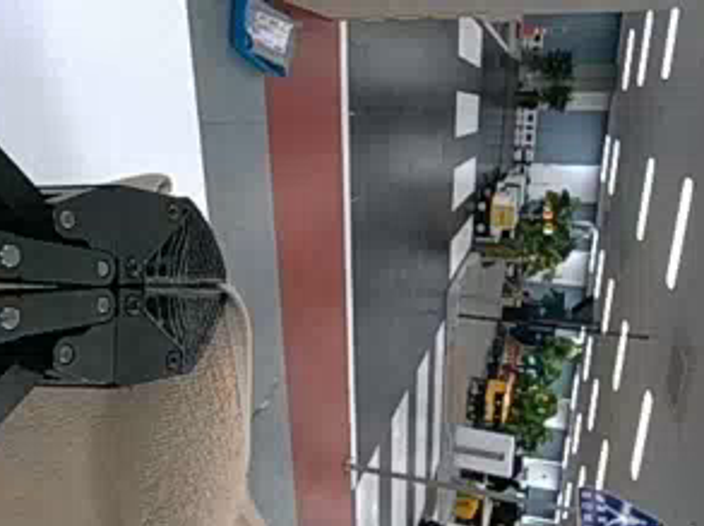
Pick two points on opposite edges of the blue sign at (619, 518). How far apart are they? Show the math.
Physical span ~ 47.7 cm
Opposite edges: (577, 518), (657, 518)
Span in the image = 657 - 577 = 80 px
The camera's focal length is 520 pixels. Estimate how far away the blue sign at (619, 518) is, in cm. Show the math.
Depth = focal length * physical span / span in the image = 520 * 47.7 / 80 = 310.1 cm
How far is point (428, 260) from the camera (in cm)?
574.1
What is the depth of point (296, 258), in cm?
256.9
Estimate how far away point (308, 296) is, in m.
2.738
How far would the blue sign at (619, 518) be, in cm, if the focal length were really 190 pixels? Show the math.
Depth = focal length * physical span / span in the image = 190 * 47.7 / 80 = 113.3 cm
